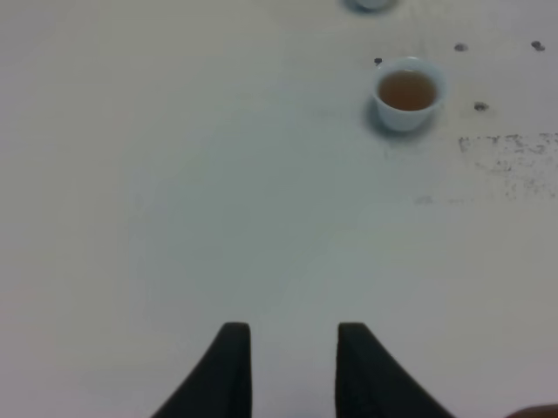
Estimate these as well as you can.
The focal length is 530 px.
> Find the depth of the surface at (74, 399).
32.7 cm.
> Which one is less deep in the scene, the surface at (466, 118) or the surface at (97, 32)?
The surface at (466, 118).
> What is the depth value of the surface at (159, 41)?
49.2 cm.
